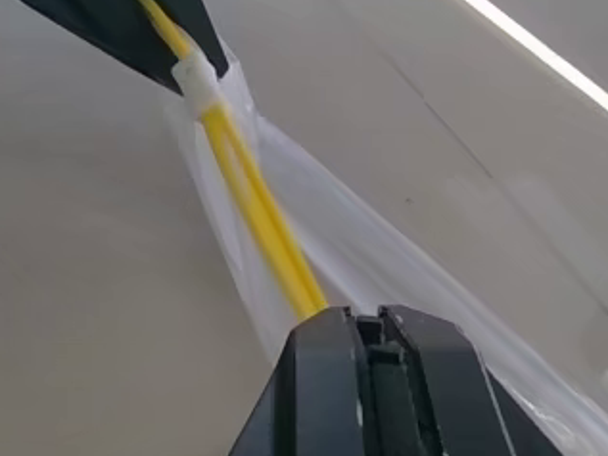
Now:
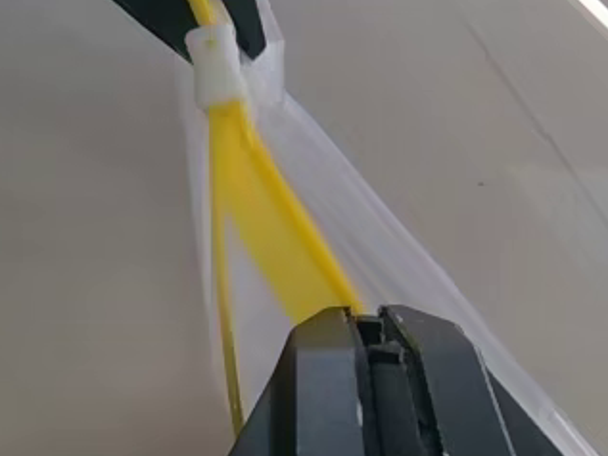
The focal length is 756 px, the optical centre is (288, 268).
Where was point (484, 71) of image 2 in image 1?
[406, 98]
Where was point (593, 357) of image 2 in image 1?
[531, 351]
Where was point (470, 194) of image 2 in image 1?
[402, 214]
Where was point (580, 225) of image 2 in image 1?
[509, 230]
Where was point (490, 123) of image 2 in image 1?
[415, 146]
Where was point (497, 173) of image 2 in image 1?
[426, 191]
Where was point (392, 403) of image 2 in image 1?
on the gripper
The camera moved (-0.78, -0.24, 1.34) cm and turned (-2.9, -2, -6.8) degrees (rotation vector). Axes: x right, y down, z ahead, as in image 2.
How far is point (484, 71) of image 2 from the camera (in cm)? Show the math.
Match in image 1: (406, 98)
Lens distortion: small
With the camera's turn undone = (406, 98) rotated by (2.9, 2, 6.8) degrees = (457, 73)
Disparity in x = 457 - 484 = -27 px
Pixels from centre = 457 - 288 = 169 px
Depth = (focal length × move right - pixels from centre × move ahead) / disparity = (756 × (-0.78) - 169 × 1.34) / (-27) = (-589.68 - 226.46) / (-27) = -816.14 / (-27) = 30.2 cm
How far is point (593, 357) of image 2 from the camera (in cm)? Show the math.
Match in image 1: (531, 351)
Lens distortion: small
With the camera's turn undone = (531, 351) rotated by (2.9, 2, 6.8) degrees = (550, 343)
Disparity in x = 550 - 593 = -43 px
Pixels from centre = 550 - 288 = 262 px
Depth = (focal length × move right - pixels from centre × move ahead) / disparity = (756 × (-0.78) - 262 × 1.34) / (-43) = (-589.68 - 351.08) / (-43) = -940.76 / (-43) = 21.9 cm
